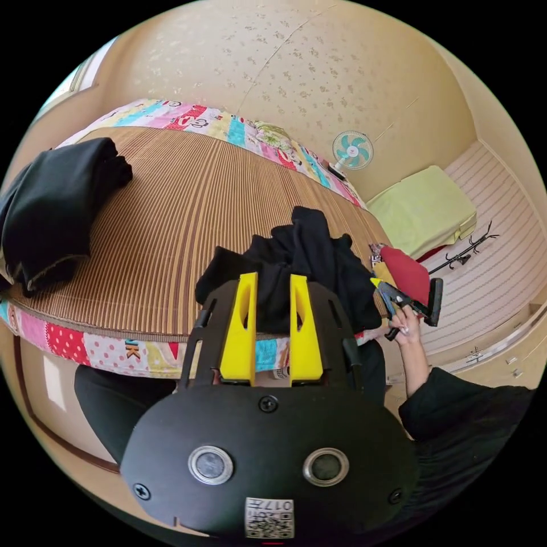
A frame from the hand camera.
Taking depth into account, the spot at pixel <256, 142> and the spot at pixel <183, 333> are 1322 mm apart.
Seen from the camera, the spot at pixel <375, 355> lies at a depth of 538 mm.
From the lens, the spot at pixel <396, 260> is about 718 mm away.
From the lens, the spot at pixel <183, 333> is about 250 mm away.
